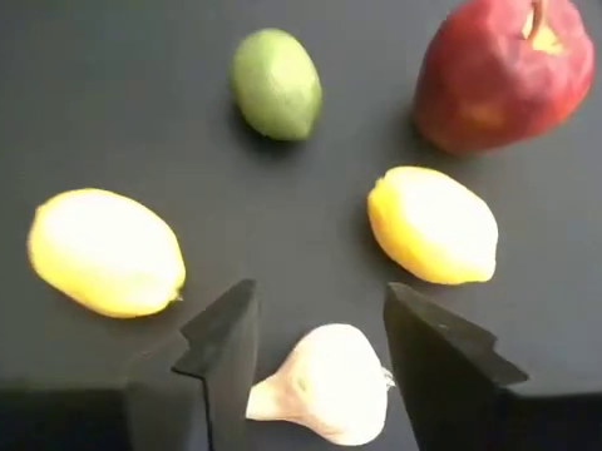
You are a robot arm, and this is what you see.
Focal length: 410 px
Seen from the camera, the red apple @ (502,73) lies at a depth of 18.5 centimetres.
A string stretched from the spot at pixel (410,34) to the lemon @ (434,226) would measure 16.7 centimetres.
In terms of distance to the camera, between the spot at pixel (506,24) and the spot at pixel (131,29) the larger belongs to the spot at pixel (131,29).
The camera's distance to the lemon @ (434,226) comes out to 18.7 centimetres.
Measured from the camera, the closer of the spot at pixel (408,430) and the spot at pixel (410,34) is the spot at pixel (408,430).
Between the spot at pixel (414,24) and the spot at pixel (6,103), the lens is nearest to the spot at pixel (6,103).
The vector from the spot at pixel (408,430) to the red apple @ (502,73) has a length of 17.1 centimetres.
The estimated depth of the spot at pixel (85,18) from the camera is 24.9 centimetres.
